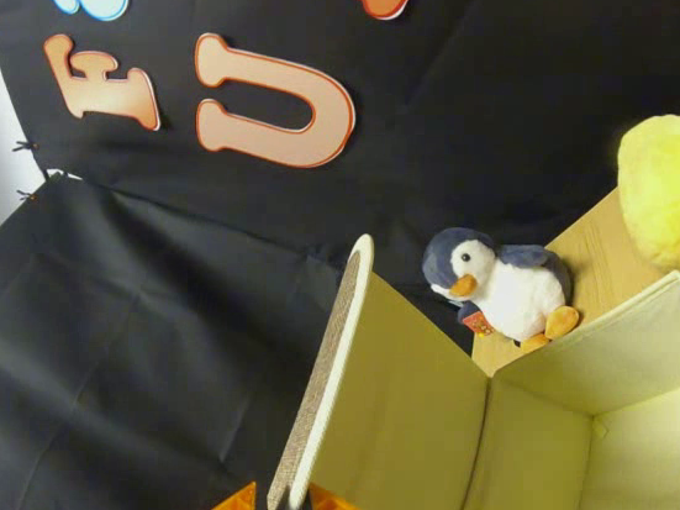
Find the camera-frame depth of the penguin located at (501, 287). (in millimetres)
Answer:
It's about 489 mm away.
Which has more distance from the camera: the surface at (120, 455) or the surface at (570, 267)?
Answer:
The surface at (120, 455), I'd say.
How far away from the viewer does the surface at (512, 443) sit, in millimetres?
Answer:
241 mm, roughly.
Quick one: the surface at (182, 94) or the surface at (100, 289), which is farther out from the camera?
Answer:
That would be the surface at (100, 289).
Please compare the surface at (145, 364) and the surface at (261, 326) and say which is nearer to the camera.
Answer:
The surface at (145, 364) is nearer the lens.
